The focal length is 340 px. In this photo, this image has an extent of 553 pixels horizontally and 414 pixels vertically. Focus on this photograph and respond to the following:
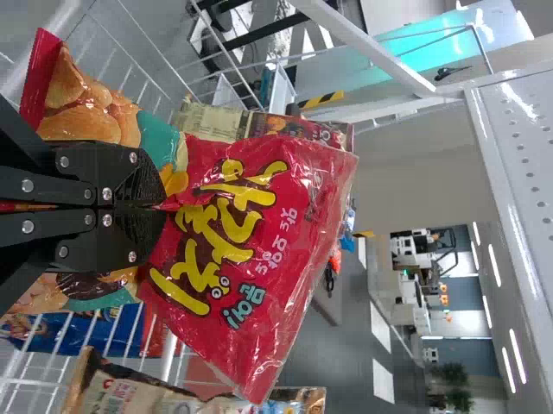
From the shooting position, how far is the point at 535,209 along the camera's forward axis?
0.289 meters

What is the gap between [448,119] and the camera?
1664mm

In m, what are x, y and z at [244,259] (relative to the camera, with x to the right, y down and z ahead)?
(-0.016, 0.024, 0.149)

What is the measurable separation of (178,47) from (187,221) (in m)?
2.192

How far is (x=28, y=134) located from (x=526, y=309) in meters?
0.319

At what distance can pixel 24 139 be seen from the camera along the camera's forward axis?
99 millimetres

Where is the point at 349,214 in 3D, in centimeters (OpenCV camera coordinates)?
(35.4, 4.8, 175.0)

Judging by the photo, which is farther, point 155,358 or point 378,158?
point 378,158

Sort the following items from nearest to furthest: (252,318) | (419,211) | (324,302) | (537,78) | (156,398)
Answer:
(252,318) < (156,398) < (537,78) < (324,302) < (419,211)

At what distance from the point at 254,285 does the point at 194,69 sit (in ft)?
7.393

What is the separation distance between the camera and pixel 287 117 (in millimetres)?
417

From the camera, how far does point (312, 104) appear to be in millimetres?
2364

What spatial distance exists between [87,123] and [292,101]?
224.7 centimetres

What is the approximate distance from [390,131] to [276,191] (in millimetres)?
1760

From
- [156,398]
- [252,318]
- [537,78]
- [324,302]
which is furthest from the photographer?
[324,302]

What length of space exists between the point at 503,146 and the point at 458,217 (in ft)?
6.609

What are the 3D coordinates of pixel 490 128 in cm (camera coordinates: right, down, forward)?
(21.6, -7.9, 34.7)

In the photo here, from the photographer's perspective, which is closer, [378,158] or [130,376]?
[130,376]

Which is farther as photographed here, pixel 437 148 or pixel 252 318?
pixel 437 148

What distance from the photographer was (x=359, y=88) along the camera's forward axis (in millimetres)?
2310

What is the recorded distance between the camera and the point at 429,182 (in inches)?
76.98

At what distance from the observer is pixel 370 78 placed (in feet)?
7.605

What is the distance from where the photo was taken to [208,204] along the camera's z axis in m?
0.153
